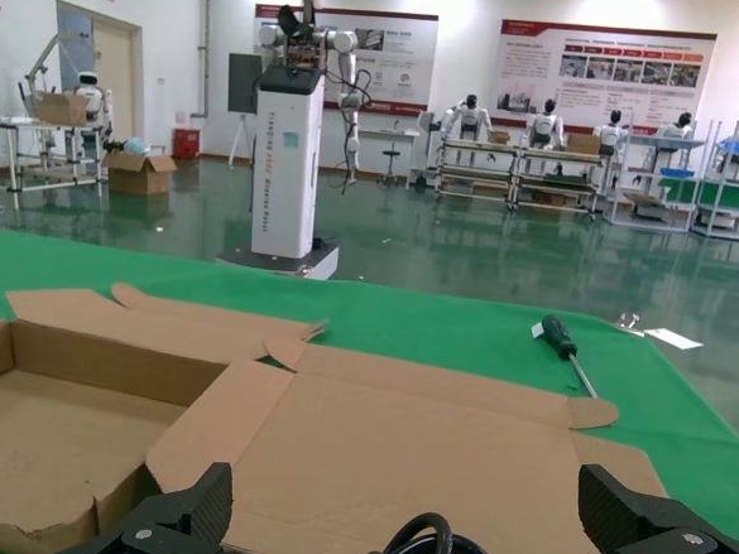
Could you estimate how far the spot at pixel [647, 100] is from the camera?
600.3 centimeters
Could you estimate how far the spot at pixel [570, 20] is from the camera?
594.7 centimeters
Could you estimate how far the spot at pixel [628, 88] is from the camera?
601.2 centimeters
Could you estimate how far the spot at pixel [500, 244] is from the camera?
447.3 centimeters
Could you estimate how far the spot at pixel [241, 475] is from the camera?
31.3 centimeters
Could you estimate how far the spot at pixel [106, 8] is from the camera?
552.6 centimeters
